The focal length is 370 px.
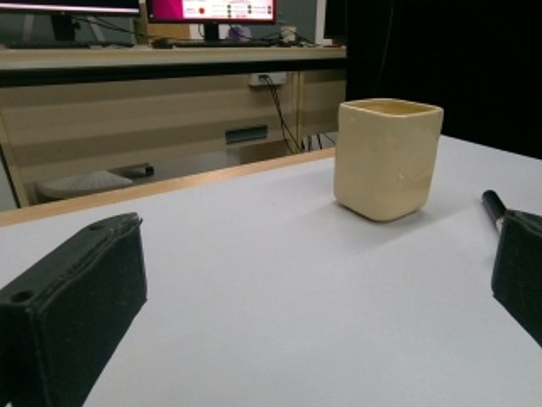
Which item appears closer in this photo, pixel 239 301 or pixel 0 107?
pixel 239 301

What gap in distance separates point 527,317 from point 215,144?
5.219ft

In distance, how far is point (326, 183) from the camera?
475mm

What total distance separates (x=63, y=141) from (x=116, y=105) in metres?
0.217

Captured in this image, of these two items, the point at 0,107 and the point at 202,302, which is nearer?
the point at 202,302

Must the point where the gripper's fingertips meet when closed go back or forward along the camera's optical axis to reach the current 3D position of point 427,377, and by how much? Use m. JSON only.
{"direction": "forward", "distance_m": 0.090}

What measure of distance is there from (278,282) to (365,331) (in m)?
0.077

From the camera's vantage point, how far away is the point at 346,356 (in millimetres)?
217

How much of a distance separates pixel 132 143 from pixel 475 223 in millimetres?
1314

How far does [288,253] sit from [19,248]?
0.792 feet

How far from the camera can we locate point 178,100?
1.450m

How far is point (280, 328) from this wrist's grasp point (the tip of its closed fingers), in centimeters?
14.7

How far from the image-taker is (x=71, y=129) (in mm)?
1291

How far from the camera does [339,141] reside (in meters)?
0.377

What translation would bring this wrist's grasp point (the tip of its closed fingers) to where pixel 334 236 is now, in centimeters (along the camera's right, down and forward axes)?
(4.8, 2.4, 23.7)

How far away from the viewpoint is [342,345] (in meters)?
0.227

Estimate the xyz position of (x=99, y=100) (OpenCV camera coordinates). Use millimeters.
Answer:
(-600, -359, 1295)

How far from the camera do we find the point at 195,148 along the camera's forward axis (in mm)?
1575

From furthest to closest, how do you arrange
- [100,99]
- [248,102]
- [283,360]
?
[248,102], [100,99], [283,360]

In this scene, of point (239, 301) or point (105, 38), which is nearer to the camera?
point (239, 301)

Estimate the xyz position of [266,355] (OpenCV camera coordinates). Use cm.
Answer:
(-0.2, 9.1, 22.0)

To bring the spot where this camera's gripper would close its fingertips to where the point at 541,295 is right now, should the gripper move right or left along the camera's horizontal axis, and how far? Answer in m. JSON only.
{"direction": "right", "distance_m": 0.045}

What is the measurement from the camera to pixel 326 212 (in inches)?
15.59

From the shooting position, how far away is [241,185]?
468 mm

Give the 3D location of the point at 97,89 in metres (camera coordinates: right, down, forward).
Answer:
(-0.598, -0.395, 1.277)

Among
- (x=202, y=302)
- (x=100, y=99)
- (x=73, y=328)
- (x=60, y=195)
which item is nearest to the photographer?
(x=73, y=328)

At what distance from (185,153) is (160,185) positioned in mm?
1103
